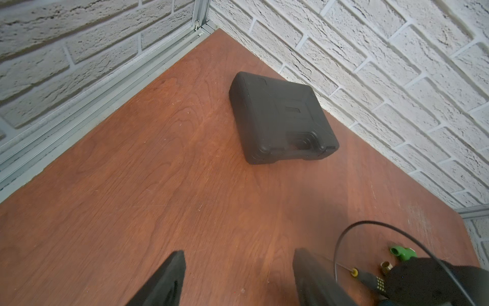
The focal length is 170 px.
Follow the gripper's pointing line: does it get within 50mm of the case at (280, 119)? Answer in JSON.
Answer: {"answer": false}
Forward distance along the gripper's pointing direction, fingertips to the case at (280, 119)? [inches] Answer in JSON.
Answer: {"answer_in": 11.2}
